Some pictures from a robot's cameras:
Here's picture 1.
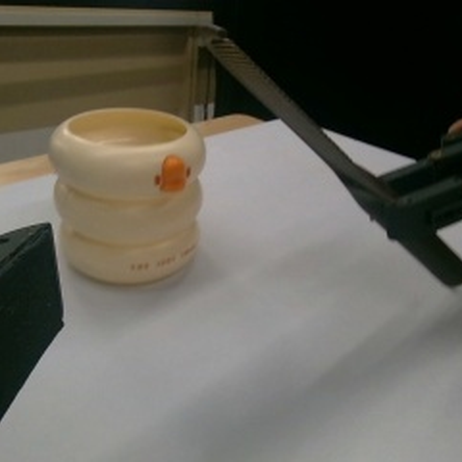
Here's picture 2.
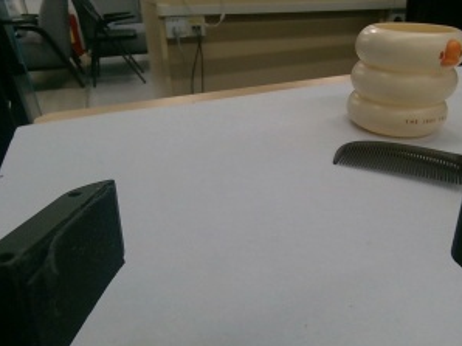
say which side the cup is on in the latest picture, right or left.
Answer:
right
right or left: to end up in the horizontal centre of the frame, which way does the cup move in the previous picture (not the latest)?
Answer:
right
